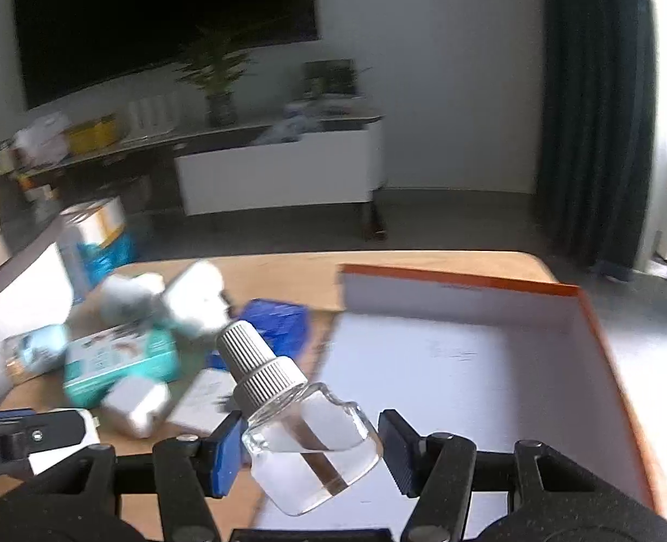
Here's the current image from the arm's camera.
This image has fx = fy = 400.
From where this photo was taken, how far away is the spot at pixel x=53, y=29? Roughly 119.1 cm.
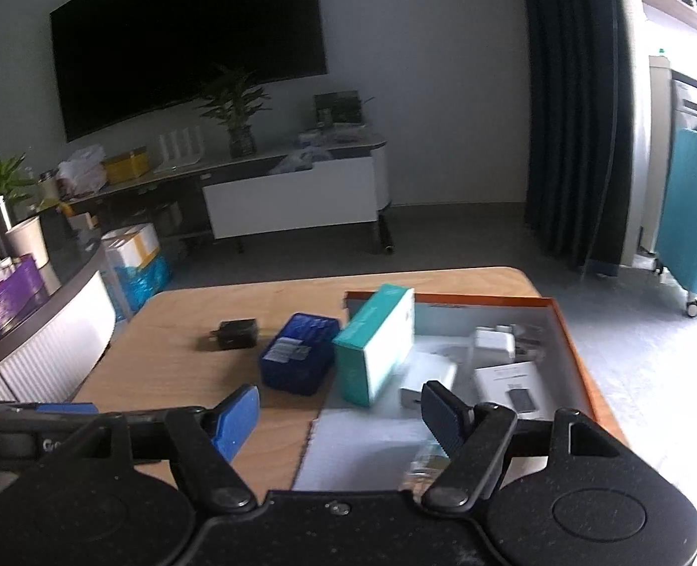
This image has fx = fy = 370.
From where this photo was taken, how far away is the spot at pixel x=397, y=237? Roughly 152.6 cm.
